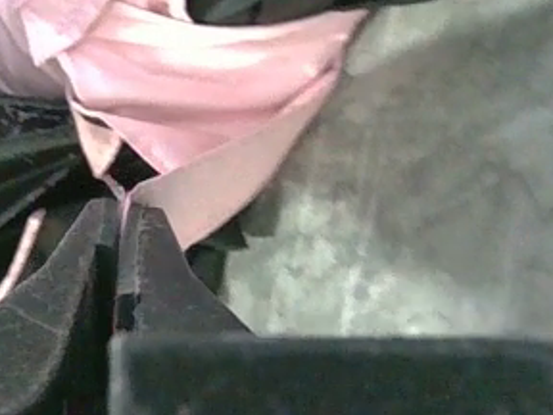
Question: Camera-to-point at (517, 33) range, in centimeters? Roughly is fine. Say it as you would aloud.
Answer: fourteen centimetres

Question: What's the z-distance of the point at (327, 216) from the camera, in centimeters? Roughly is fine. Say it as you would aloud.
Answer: eighteen centimetres

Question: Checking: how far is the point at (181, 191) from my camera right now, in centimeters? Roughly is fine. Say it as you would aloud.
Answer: sixteen centimetres

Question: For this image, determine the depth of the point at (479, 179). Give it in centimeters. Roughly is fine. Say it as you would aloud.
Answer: fourteen centimetres

